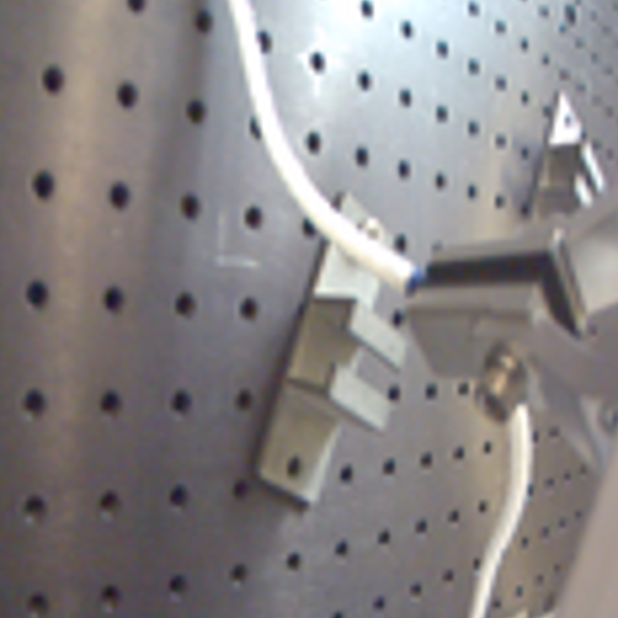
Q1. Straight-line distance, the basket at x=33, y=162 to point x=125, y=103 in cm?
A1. not in view

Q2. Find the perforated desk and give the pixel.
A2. x=103, y=285

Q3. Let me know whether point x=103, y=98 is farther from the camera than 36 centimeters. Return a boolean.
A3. false

